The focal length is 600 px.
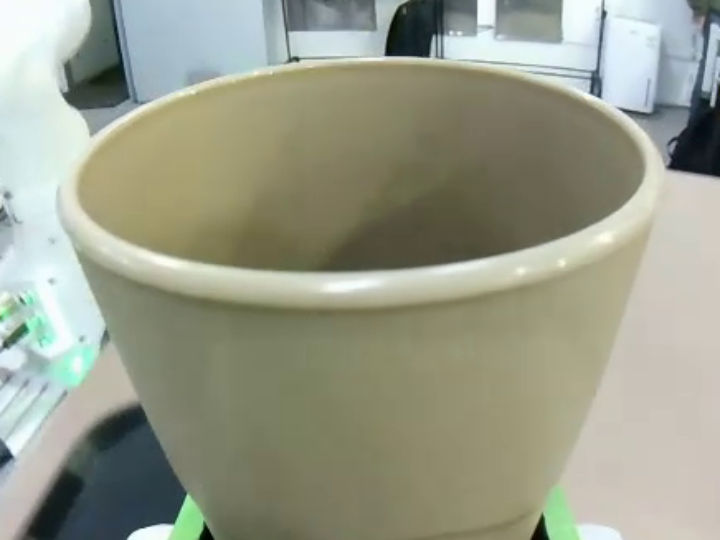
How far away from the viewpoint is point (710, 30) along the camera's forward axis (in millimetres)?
2618

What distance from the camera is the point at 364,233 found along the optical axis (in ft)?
0.41

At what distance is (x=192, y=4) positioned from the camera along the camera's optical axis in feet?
11.62

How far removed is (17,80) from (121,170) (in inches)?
17.70

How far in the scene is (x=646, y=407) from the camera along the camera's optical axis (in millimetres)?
331

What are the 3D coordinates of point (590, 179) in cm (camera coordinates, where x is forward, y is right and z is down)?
(8.8, 3.6, -1.4)

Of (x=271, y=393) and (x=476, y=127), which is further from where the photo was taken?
(x=476, y=127)

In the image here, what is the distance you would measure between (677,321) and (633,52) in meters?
3.41

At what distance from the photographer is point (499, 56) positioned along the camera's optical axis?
366.7 centimetres

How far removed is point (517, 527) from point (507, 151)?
0.06 m

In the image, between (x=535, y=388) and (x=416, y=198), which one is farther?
(x=416, y=198)

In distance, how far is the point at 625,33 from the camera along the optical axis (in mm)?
3159

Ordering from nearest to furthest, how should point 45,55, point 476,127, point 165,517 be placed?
point 476,127 < point 165,517 < point 45,55

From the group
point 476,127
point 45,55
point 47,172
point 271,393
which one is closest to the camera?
point 271,393

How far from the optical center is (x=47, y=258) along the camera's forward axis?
21.97 inches

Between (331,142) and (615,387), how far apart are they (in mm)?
301

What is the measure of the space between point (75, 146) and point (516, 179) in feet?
1.80

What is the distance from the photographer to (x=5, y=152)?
48.8 cm

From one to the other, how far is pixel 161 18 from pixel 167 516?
157.33 inches

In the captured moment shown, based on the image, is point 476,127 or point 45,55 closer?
point 476,127

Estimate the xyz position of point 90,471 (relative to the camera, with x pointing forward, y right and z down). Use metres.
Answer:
(0.307, -0.156, 0.114)

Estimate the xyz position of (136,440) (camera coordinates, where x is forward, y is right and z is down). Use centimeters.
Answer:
(33.0, -13.4, 10.0)

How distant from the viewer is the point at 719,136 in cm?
233.2
